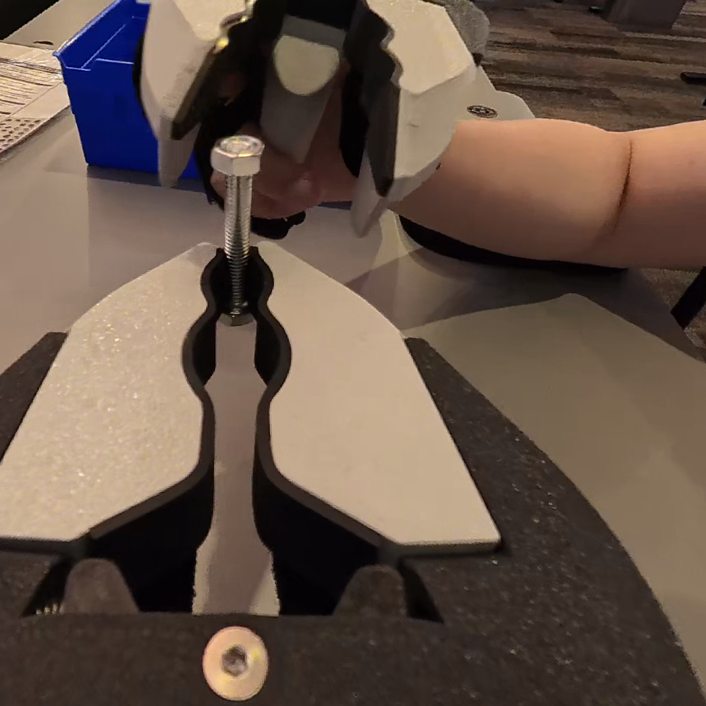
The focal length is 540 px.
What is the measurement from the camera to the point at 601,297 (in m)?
0.447

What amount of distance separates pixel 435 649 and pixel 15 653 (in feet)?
0.127

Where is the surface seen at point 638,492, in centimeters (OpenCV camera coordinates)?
(14.0, 6.7, 33.2)

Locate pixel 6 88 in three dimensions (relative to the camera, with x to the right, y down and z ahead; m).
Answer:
(-0.391, -0.300, 0.514)

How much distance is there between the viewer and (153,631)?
0.172 ft

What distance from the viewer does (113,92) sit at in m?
0.384

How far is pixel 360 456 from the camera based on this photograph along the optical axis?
0.078 metres

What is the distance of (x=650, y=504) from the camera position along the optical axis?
327 millimetres

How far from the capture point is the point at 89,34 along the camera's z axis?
0.414 m

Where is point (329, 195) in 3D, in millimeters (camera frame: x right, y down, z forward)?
(-12, -71, 235)

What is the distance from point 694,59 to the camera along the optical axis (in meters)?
3.355

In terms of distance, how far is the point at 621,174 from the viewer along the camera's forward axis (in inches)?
15.69

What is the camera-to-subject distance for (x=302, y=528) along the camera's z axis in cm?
7.3
